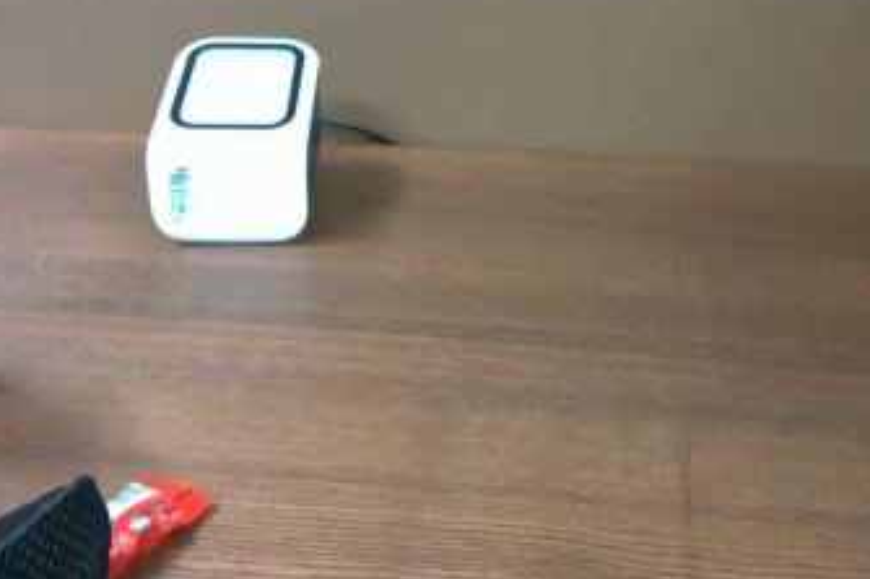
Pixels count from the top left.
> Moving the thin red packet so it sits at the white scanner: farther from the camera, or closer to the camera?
Farther
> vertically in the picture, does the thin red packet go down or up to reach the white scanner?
Up
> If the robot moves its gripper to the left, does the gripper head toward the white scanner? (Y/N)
Y
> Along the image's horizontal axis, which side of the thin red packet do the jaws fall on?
Right
